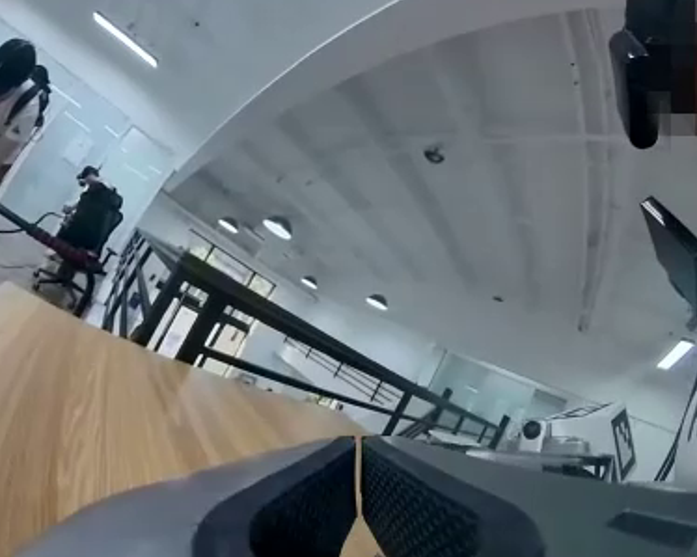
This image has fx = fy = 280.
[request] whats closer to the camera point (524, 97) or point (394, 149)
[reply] point (524, 97)
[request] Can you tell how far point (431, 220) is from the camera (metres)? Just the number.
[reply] 4.71
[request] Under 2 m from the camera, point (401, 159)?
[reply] No.
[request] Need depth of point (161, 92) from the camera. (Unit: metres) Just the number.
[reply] 3.74
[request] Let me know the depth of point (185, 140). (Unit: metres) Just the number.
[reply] 4.42
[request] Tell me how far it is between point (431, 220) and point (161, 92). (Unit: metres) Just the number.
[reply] 5.08
